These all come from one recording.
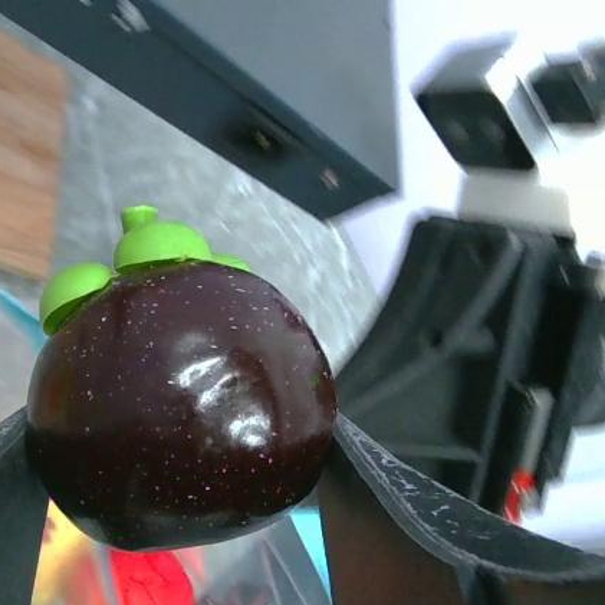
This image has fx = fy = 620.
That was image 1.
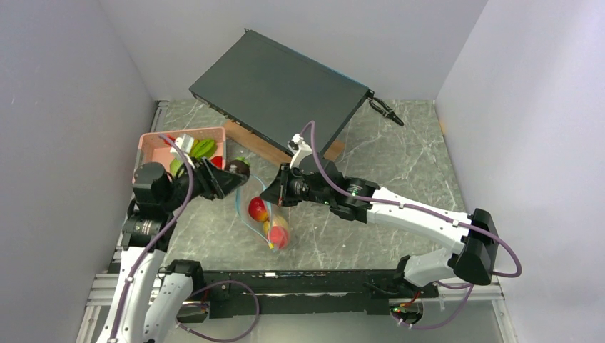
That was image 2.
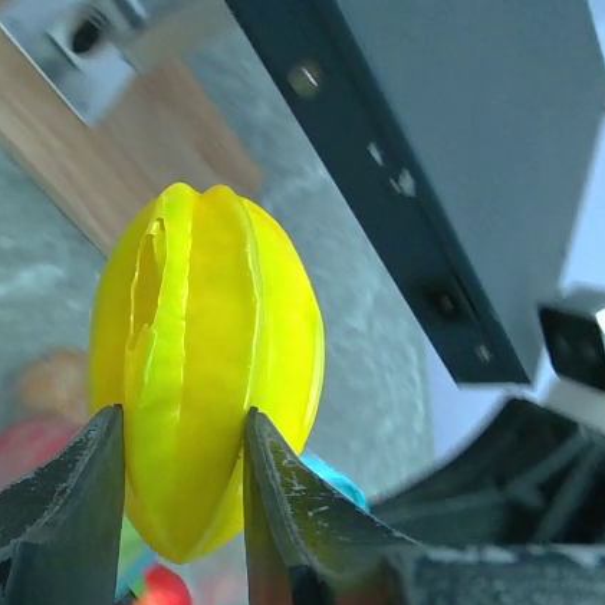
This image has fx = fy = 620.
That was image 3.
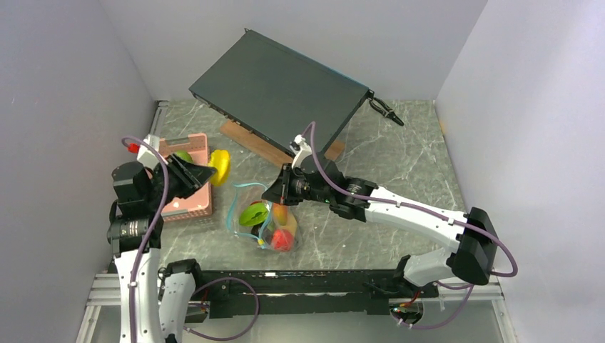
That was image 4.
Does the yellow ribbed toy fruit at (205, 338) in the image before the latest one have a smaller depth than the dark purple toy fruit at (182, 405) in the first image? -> No.
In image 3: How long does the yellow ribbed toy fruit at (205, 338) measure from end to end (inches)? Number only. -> 4
